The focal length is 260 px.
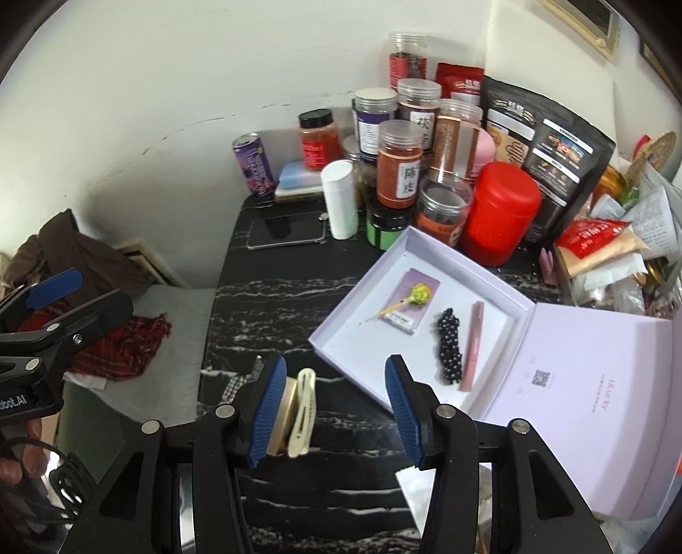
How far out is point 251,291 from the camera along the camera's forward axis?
412mm

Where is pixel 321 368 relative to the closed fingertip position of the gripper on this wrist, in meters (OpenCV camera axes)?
(-0.021, 0.067, 0.210)

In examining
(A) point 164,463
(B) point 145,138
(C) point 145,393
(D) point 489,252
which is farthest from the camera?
(C) point 145,393

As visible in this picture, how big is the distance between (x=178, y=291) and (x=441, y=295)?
79.9 centimetres

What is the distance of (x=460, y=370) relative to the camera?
0.939 feet

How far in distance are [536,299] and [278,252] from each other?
17.70 inches

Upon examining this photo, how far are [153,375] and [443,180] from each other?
0.876 m

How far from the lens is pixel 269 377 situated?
0.096 metres

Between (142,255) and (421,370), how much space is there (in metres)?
0.896

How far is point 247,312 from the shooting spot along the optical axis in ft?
1.290

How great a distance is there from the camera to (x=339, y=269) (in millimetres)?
413

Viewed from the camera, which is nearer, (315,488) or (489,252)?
(315,488)

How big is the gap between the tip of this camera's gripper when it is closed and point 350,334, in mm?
227

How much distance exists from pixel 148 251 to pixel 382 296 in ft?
2.585

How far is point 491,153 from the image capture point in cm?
30.8

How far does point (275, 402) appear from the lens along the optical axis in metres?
0.097

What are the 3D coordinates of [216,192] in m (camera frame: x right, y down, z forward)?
(-0.282, -0.232, 0.543)

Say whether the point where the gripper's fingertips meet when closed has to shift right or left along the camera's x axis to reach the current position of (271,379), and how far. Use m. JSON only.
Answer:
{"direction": "left", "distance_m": 0.026}

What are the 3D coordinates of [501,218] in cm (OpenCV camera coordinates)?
(22.4, -9.7, 29.4)

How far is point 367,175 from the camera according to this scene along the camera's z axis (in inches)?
15.08

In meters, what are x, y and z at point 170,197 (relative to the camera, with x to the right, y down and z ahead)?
(-0.420, -0.237, 0.541)

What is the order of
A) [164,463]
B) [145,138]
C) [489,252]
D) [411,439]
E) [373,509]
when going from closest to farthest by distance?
[164,463], [411,439], [373,509], [489,252], [145,138]

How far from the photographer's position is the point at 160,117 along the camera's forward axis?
1.164ft

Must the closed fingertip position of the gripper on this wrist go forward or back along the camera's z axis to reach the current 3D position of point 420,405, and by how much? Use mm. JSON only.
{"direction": "back", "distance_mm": 50}

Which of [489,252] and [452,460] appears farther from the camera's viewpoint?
[489,252]

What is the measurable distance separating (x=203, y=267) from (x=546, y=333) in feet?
2.978

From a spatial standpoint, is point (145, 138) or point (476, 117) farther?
point (145, 138)
